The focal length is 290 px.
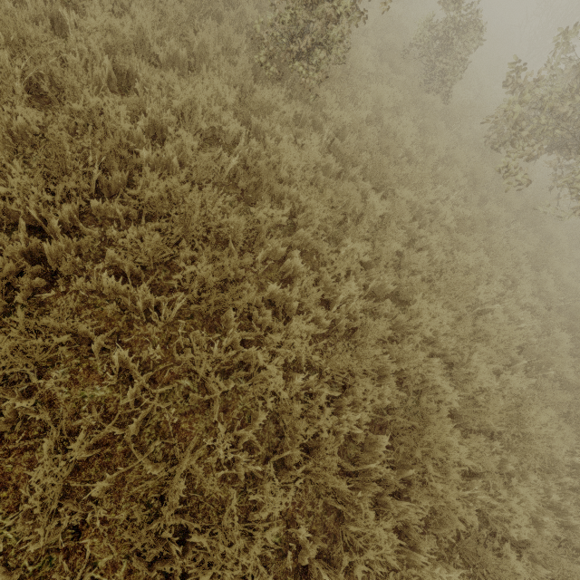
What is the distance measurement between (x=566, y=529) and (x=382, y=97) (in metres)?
8.39

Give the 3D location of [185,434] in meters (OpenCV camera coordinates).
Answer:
(-0.98, 1.35, 2.71)

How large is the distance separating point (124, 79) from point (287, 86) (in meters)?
3.28

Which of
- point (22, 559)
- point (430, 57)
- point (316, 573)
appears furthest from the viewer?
point (430, 57)

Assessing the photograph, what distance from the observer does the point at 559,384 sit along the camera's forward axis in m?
5.50

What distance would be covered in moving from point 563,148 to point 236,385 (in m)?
8.96

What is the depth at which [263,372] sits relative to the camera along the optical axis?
295 cm

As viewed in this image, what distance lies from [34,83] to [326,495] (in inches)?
225

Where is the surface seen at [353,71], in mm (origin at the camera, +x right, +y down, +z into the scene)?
(1567, -5368, 7113)

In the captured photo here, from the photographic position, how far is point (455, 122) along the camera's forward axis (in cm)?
848

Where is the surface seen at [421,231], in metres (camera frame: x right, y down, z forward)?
(2.48, -1.10, 5.46)

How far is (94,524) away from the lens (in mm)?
2213

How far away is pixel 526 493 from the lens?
12.5 ft

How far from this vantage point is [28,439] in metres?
2.24

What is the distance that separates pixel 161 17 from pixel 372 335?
20.1ft

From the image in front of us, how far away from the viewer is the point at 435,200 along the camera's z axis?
6.70m

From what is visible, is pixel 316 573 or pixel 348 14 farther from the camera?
pixel 348 14

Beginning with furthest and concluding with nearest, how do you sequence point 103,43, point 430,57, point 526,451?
point 430,57 → point 526,451 → point 103,43

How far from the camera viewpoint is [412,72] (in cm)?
861

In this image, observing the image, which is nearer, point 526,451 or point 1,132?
point 1,132

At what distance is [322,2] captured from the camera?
13.4 ft

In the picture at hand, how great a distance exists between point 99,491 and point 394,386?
3.22 meters

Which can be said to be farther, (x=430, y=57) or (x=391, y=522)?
(x=430, y=57)
